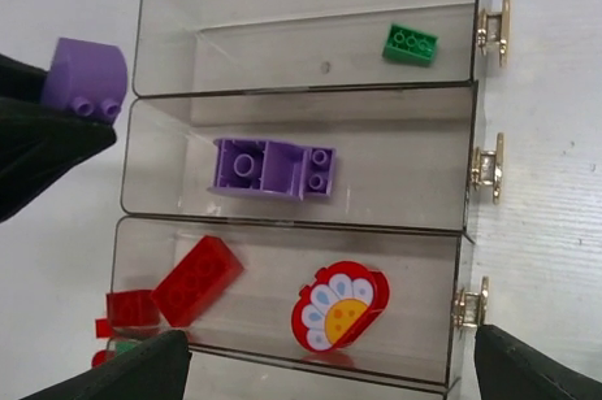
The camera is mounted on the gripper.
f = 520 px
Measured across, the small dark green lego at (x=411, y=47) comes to 21 millimeters.
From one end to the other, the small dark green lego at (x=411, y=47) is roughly 33 millimeters.
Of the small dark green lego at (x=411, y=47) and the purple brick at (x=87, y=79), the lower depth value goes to the purple brick.
